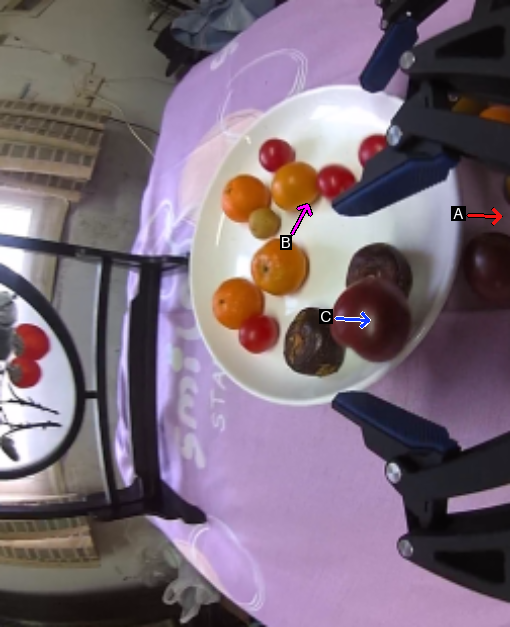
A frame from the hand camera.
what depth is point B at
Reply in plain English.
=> In this image, the depth of point B is roughly 22.1 centimetres.
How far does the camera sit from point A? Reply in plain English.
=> Along the camera's viewing axis, point A is 11.6 centimetres out.
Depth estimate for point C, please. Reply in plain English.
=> Along the camera's viewing axis, point C is 12.2 centimetres out.
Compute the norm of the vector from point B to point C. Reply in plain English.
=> The vector from point B to point C has a length of 13.5 centimetres.
